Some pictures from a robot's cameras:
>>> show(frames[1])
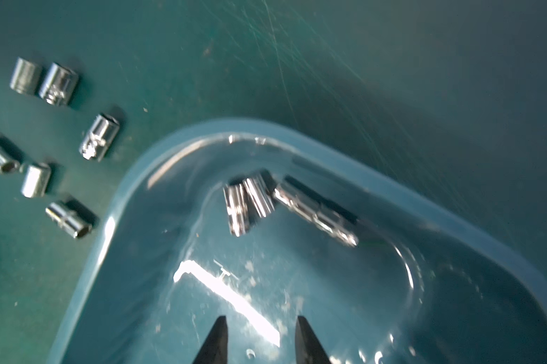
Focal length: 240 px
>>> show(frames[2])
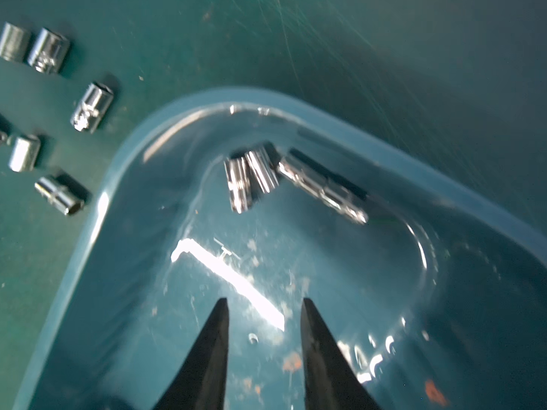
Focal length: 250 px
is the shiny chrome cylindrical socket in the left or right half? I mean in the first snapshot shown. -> Left
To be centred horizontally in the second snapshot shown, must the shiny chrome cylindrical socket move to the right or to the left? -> Right
